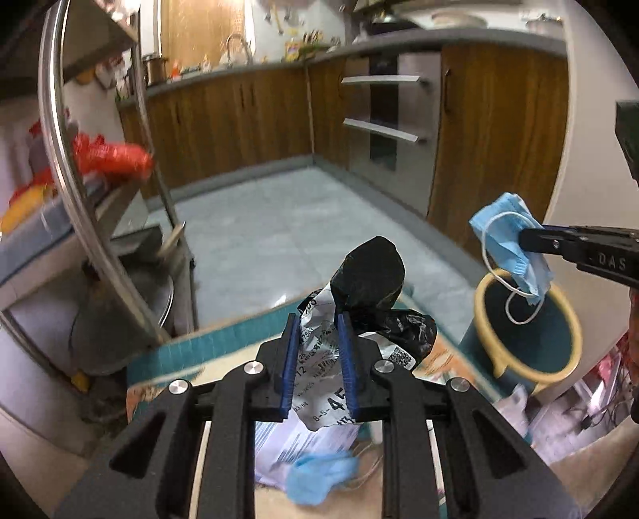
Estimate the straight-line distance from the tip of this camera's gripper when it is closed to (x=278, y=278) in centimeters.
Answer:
68.9

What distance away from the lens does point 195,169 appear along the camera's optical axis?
1.35m

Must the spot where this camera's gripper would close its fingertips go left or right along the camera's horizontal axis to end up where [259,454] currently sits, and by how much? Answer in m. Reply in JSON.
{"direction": "left", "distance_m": 0.059}

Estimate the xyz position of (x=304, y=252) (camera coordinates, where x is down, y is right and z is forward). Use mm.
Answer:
(-37, -44, 914)

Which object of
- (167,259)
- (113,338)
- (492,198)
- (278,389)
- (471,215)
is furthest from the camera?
(167,259)

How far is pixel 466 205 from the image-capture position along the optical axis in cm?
63.8

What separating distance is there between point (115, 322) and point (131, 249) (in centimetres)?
24.6

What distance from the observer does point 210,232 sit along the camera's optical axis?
107.3 cm

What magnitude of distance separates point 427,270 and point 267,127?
1276 millimetres

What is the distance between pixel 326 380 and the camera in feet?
0.42

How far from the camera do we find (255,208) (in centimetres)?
122.4

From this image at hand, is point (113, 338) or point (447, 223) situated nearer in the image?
point (113, 338)

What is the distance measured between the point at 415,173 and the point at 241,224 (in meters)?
0.79

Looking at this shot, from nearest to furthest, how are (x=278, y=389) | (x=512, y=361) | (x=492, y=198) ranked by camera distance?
(x=278, y=389) < (x=512, y=361) < (x=492, y=198)

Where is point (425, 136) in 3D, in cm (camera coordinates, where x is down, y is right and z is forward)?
(-42.1, 36.4, 68.9)

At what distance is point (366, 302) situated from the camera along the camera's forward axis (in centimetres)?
13.1

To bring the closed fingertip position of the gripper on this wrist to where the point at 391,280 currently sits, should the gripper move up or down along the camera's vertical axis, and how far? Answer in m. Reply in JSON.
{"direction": "up", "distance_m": 0.024}

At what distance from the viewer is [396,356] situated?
5.21 inches

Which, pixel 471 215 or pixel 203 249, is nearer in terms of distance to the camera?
pixel 471 215

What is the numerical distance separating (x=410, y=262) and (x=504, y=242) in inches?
27.58

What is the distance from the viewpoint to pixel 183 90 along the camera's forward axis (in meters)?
1.01

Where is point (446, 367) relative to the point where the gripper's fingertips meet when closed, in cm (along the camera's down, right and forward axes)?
(11.5, 18.4, 16.1)

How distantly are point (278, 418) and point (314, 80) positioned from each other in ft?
5.37

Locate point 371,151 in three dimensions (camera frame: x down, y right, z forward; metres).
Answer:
(-0.496, 0.245, 1.013)

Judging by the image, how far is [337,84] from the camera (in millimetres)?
1018

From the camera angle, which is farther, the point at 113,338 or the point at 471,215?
the point at 471,215

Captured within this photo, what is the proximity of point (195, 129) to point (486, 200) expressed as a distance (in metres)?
1.51
